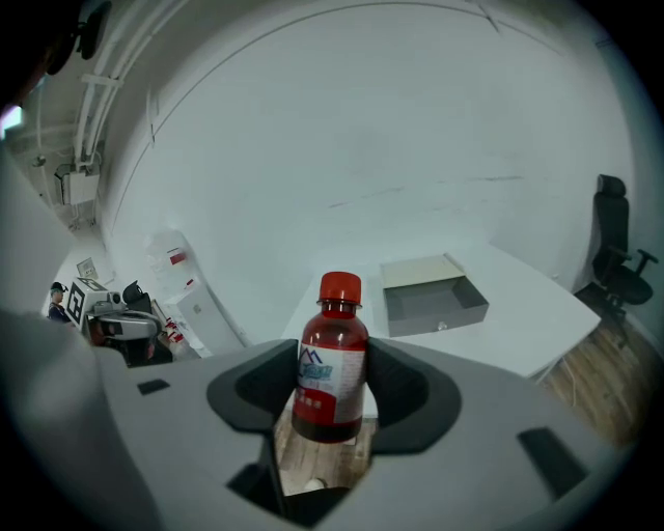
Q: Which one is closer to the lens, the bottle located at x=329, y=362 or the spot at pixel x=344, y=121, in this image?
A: bottle located at x=329, y=362
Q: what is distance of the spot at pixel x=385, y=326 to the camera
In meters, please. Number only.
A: 0.351
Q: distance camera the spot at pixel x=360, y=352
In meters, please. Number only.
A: 0.095
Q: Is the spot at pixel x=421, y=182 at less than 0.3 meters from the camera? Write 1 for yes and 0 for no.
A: 0
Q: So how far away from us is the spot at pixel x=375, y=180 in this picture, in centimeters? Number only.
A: 53.5
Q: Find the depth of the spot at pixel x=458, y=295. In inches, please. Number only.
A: 13.5
